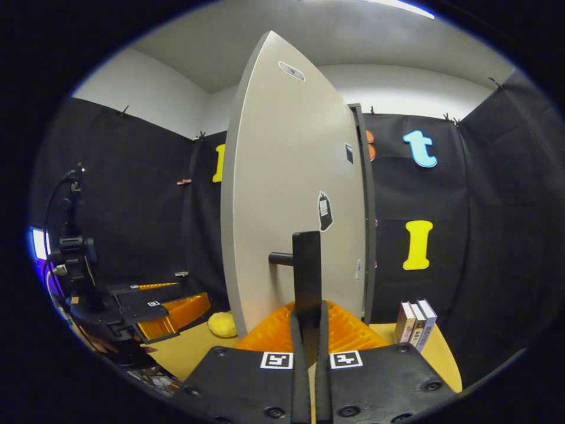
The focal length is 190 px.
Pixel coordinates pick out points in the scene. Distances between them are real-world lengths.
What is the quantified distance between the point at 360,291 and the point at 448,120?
4.228ft

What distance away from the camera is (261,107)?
14.6cm

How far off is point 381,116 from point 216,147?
1093mm

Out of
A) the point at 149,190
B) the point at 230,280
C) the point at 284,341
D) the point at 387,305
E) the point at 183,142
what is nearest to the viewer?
the point at 284,341

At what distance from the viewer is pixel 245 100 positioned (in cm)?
12.9

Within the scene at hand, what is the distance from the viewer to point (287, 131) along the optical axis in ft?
0.577

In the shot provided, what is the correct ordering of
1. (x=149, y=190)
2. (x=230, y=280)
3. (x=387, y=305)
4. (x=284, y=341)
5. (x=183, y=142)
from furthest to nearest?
(x=183, y=142) > (x=149, y=190) > (x=387, y=305) > (x=230, y=280) > (x=284, y=341)

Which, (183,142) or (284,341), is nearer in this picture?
(284,341)

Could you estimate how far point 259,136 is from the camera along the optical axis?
14.3 cm

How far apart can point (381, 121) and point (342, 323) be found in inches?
47.27

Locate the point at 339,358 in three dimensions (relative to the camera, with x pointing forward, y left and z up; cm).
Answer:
(5.6, -2.2, -7.3)

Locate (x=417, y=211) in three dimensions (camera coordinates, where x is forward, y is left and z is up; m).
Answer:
(0.800, -0.700, 0.010)

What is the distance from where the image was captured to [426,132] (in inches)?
30.81

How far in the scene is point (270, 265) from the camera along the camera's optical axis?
0.465ft

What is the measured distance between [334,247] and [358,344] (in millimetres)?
185

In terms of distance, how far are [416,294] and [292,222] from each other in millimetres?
1058

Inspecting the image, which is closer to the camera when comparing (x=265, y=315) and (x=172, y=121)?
(x=265, y=315)

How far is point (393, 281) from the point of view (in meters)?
0.819

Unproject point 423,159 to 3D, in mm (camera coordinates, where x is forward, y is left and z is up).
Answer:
(787, -761, 338)

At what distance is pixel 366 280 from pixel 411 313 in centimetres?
32.5

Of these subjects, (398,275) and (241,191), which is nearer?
(241,191)

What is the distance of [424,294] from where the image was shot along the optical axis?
735 mm

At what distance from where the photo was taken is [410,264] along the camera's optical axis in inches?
31.25
